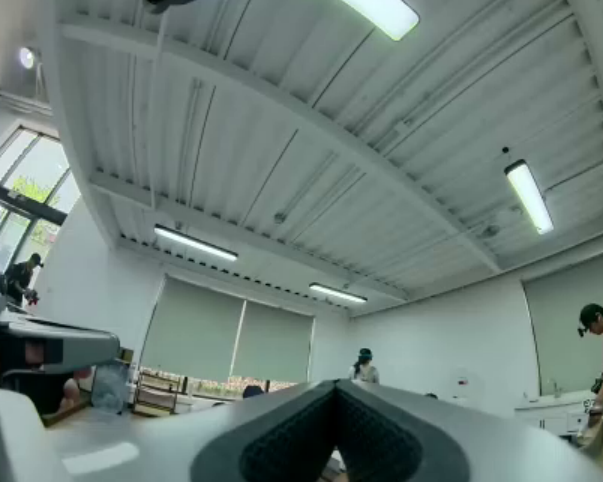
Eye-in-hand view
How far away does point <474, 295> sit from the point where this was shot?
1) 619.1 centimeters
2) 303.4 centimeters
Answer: 2)
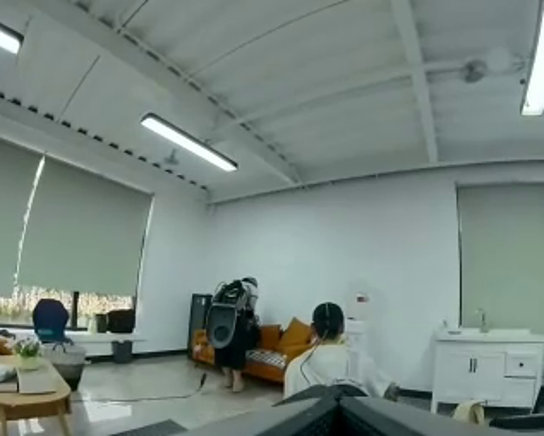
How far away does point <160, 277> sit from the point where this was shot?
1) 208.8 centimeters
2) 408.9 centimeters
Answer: 2)
